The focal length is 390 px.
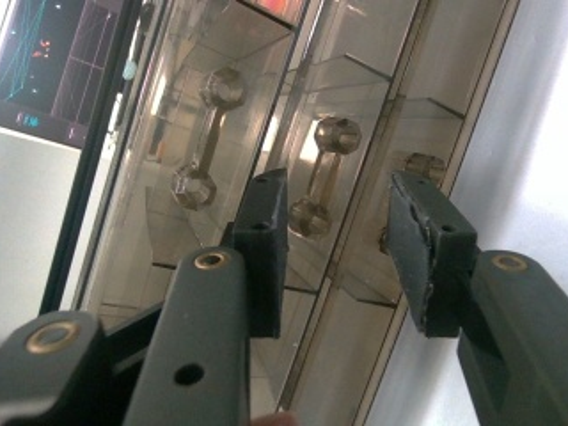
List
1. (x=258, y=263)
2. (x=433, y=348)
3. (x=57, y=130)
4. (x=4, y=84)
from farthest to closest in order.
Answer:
1. (x=57, y=130)
2. (x=4, y=84)
3. (x=433, y=348)
4. (x=258, y=263)

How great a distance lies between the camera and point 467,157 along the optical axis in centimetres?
13.2

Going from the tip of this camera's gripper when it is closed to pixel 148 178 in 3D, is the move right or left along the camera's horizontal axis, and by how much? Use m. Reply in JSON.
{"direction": "left", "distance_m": 0.046}

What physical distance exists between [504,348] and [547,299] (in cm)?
1.2

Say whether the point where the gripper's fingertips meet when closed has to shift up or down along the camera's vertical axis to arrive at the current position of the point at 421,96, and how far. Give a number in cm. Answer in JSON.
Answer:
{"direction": "up", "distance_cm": 3.4}

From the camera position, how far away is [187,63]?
0.313ft

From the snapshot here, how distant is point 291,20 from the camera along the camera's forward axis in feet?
0.337

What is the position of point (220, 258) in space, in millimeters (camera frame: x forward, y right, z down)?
(77, -12, 9)

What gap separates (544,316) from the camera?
5.8 centimetres

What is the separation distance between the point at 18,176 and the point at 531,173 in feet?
4.790

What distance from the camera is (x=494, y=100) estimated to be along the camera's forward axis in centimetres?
12.8

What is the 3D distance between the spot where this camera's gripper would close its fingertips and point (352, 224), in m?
0.019

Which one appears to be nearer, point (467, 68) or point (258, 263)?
point (258, 263)

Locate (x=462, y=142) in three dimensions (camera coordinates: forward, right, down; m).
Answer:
(0.132, 0.063, -0.025)

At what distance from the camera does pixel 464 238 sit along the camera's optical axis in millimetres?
75

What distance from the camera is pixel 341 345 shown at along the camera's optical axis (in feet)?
0.445

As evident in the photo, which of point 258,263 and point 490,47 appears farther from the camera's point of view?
point 490,47

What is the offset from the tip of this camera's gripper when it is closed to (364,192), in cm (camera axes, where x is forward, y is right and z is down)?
(1.3, 1.2, -0.2)

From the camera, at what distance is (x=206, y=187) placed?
0.334 feet

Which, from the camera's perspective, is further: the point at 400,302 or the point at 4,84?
the point at 4,84

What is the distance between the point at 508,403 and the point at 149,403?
2.07 inches

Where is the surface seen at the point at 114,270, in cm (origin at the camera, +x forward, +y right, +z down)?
(9.9, -4.2, 1.4)

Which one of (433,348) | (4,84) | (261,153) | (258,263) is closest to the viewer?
(258,263)

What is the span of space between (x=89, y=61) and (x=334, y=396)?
1404 mm

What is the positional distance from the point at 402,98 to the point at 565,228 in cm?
6.0

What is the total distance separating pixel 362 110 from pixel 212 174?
5.0 centimetres

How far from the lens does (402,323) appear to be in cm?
14.1
